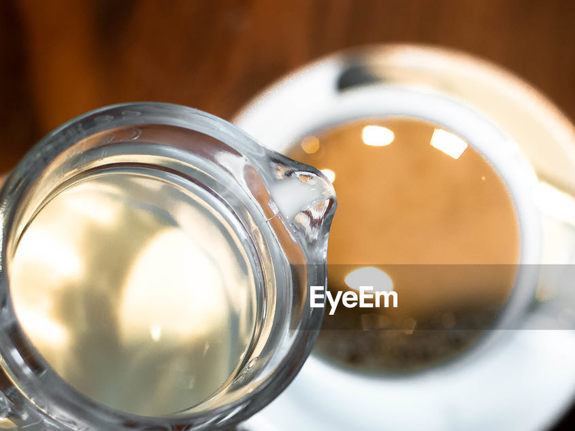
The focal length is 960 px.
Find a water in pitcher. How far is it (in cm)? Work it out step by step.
Position in the image: (135, 289)
Endpoints: (54, 192), (217, 389)
Size in pixels = sqrt((217 - 54)^2 + (389 - 192)^2) = 256 px
Physical size ≈ 6.3 cm
Depth = focal length * physical size / size in pixels = 960 * 6.3 / 256 = 23.6 cm
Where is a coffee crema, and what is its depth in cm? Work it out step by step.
Position in the image: (412, 242)
Endpoints: (397, 117), (426, 367)
Size in pixels = sqrt((426 - 397)^2 + (367 - 117)^2) = 252 px
Physical size ≈ 7.8 cm
Depth = focal length * physical size / size in pixels = 960 * 7.8 / 252 = 29.7 cm
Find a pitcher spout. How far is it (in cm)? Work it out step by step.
Position in the image: (303, 198)
Endpoints: (275, 152), (326, 246)
Size in pixels = sqrt((326 - 275)^2 + (246 - 152)^2) = 107 px
Physical size ≈ 2.5 cm
Depth = focal length * physical size / size in pixels = 960 * 2.5 / 107 = 22.4 cm
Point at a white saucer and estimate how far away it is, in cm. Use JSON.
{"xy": [486, 376], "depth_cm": 30.8}
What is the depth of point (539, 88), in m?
0.329
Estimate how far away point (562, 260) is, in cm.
31.6
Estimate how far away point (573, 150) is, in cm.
31.6
